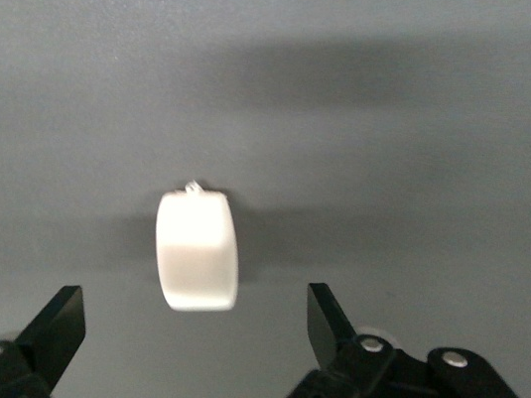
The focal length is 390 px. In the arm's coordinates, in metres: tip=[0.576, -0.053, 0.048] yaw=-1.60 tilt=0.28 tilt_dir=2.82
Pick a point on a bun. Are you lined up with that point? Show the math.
Bun: pixel (197, 249)
Going straight down, the gripper lands at: (205, 267)
Offset right in the image ≈ -0.003 m
Offset up in the image ≈ 0.009 m
Image right, in the arm's axes = (cos(yaw), sin(yaw)) = (cos(-1.60), sin(-1.60)) = (-0.029, -1.000)
Image up, in the arm's axes = (-sin(yaw), cos(yaw)) = (1.000, -0.029)
Move = offset right × image right + offset up × image up = -0.003 × (-0.029, -1.000) + 0.009 × (1.000, -0.029) = (0.009, 0.003) m
New position = tip + move = (0.576, -0.053) + (0.009, 0.003) = (0.585, -0.050) m
Length of the move = √(0.009² + 0.003²) = 0.009 m
Lined up (within 0.02 m)? 0.009 < 0.02, so yes
